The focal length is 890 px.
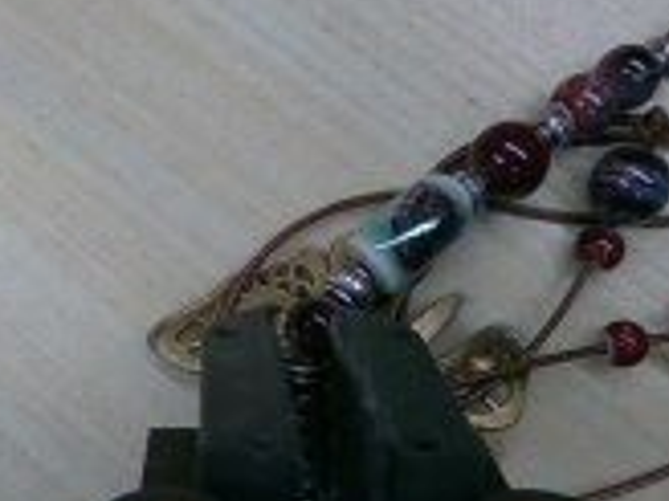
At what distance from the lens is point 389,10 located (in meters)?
0.126

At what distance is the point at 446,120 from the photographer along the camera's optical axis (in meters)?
0.125

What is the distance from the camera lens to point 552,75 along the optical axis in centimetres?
12.6

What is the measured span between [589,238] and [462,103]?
25mm

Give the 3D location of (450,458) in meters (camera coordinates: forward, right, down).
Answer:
(0.076, 0.010, 0.018)

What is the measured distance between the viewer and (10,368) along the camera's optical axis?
4.72 inches

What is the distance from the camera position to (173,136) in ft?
0.405

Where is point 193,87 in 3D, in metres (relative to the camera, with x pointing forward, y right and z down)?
(0.124, -0.020, -0.022)

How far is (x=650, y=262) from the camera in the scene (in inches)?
4.94

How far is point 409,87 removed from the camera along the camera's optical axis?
0.125 m

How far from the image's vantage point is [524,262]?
12.5cm

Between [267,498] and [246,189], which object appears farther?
[246,189]

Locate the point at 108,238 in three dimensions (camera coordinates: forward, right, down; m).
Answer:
(0.122, -0.032, -0.002)

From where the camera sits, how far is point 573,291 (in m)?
0.123

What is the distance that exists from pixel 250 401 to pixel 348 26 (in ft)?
0.200

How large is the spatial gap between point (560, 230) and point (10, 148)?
3.03 inches

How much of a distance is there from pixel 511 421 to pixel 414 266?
25mm

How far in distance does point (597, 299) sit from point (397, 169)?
32 millimetres

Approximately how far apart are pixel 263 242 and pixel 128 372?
0.026 m
